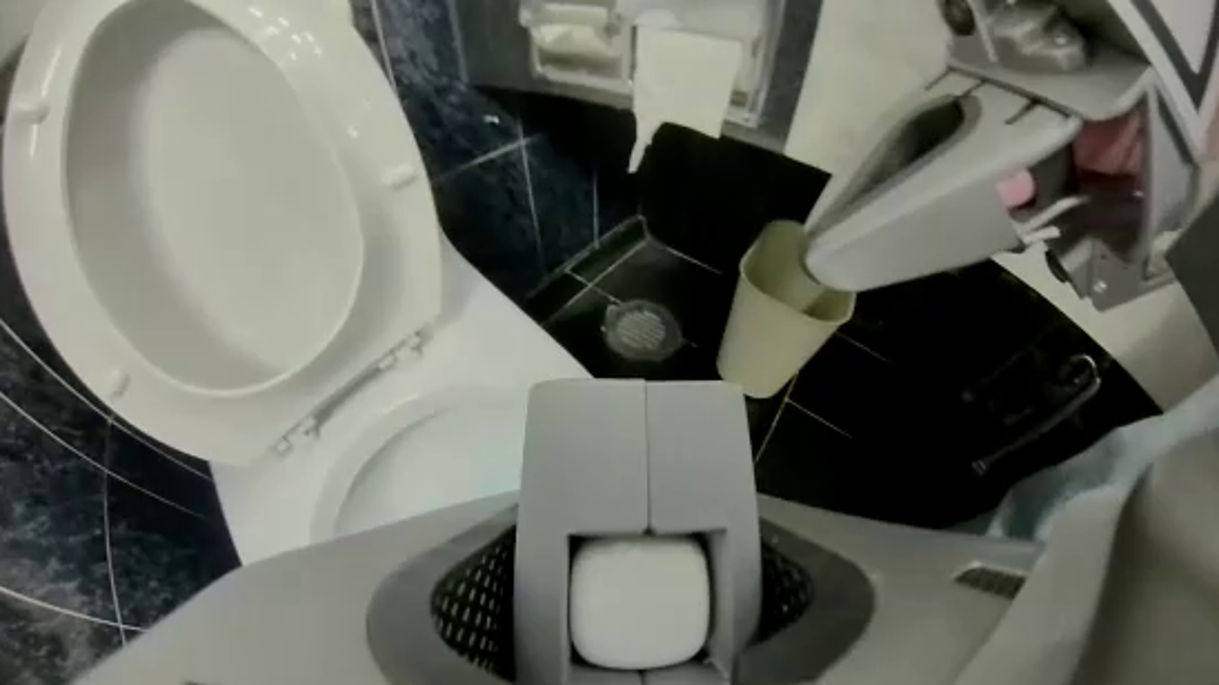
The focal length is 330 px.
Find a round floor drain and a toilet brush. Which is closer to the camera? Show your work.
Round floor drain: at (637, 332), depth ≈ 87.1 cm
Toilet brush: at (643, 603), depth ≈ 6.5 cm
Compare the depths: 6.5 < 87.1
Closer: toilet brush
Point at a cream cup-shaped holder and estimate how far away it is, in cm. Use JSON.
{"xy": [775, 319], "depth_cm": 52.9}
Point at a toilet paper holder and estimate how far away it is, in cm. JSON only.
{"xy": [655, 7], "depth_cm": 24.7}
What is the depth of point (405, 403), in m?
0.313
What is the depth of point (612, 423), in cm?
8.0
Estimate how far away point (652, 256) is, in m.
1.072
